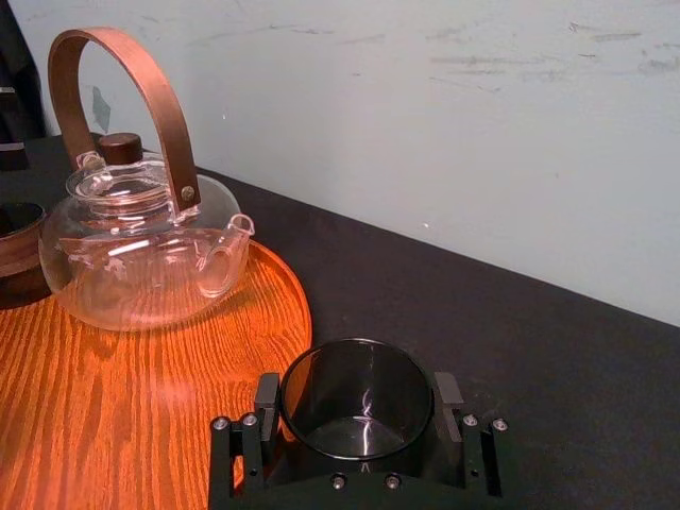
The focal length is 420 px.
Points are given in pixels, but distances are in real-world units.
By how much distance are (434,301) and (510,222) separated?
0.318ft

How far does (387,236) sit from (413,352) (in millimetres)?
161

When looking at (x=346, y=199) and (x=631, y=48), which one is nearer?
(x=631, y=48)

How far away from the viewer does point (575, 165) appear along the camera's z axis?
0.983ft

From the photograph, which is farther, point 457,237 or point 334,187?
point 334,187

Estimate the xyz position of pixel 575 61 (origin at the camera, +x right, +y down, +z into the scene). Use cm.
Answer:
(15.4, -13.2, 27.3)

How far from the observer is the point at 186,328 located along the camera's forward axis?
298mm

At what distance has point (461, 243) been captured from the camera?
38.6 centimetres

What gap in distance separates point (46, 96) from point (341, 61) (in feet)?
2.710

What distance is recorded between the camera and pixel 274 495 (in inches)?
4.73

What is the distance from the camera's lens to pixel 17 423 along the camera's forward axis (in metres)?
0.233

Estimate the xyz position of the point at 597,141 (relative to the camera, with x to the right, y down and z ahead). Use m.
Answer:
(0.175, -0.082, 0.285)

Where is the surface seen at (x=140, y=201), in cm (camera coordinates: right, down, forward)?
(-13.0, -3.9, 26.8)

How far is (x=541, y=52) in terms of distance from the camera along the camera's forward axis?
284 millimetres

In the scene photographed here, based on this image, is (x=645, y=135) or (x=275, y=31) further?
(x=275, y=31)

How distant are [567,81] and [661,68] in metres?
0.051

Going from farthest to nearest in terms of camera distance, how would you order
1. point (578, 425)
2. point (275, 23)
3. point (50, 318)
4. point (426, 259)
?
point (275, 23), point (426, 259), point (50, 318), point (578, 425)

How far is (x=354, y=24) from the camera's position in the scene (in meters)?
0.364

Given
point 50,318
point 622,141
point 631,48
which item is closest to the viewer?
point 631,48

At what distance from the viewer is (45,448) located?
0.219 meters

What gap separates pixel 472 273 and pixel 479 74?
0.158 meters

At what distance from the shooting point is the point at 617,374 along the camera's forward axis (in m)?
0.259

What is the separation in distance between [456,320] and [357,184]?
7.54 inches
